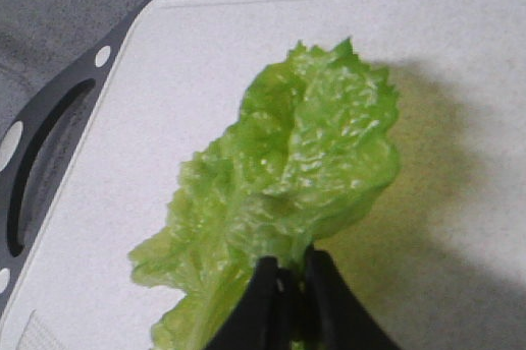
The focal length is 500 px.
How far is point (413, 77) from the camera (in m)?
0.165
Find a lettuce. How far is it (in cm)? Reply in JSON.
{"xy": [306, 159], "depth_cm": 13.5}
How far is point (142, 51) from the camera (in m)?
0.286
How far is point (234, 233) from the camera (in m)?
0.132
